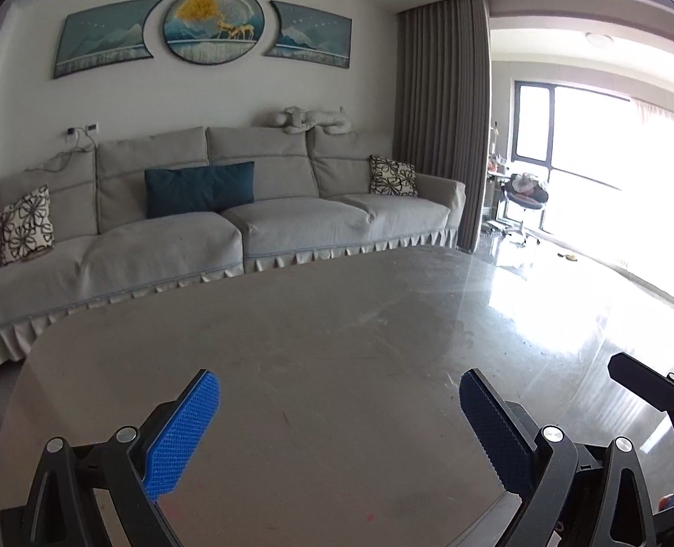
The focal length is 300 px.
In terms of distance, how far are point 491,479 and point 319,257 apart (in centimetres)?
136.1

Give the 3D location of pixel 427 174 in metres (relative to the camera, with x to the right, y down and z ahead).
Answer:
(0.751, -0.836, 2.297)

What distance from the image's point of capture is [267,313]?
0.553m

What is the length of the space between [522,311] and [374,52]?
2.786 m

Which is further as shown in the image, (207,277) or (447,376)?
(207,277)

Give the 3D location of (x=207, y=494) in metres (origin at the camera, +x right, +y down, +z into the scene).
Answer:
(-0.131, 0.218, 0.212)

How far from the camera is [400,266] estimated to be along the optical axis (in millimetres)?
808

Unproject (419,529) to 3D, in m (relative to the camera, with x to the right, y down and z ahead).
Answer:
(0.078, 0.238, 0.190)

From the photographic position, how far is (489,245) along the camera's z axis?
2.736 meters

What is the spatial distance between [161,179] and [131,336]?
4.079ft

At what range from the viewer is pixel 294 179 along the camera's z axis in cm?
194.9

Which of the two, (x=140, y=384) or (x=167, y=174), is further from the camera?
(x=167, y=174)

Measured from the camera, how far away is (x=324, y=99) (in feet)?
7.155

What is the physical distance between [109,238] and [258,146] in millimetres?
1151

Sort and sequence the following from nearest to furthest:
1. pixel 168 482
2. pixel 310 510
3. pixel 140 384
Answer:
pixel 168 482 → pixel 310 510 → pixel 140 384

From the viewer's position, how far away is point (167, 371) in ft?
1.226

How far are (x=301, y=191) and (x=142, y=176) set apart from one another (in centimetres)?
105.8

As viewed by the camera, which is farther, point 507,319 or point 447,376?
point 507,319

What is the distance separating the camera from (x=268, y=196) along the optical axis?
5.993 feet

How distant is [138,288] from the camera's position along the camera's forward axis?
1.021 meters

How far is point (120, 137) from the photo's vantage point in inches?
55.81

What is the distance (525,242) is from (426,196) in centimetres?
166.3

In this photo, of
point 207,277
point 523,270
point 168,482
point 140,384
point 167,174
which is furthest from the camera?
point 523,270
